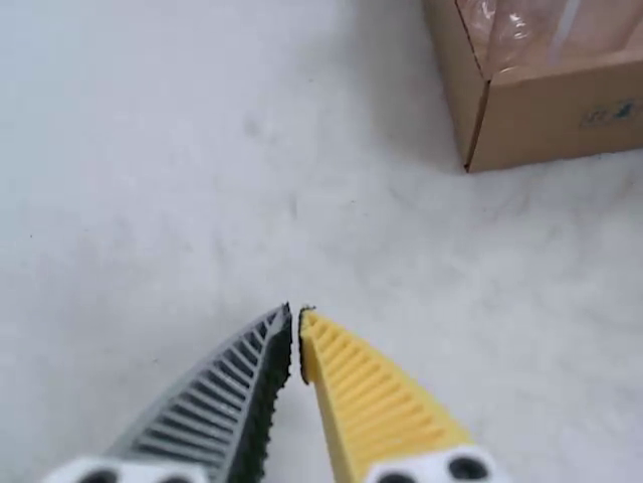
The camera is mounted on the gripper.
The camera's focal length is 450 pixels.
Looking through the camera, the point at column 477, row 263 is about 0.173 m away.
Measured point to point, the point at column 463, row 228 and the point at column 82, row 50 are 0.233 m apart.
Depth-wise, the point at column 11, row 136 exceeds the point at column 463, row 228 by 0.060 m.
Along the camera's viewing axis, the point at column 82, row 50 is 0.259 m out.
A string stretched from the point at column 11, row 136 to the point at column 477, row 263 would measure 0.242 m.
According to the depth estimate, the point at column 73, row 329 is 0.188 m from the camera.
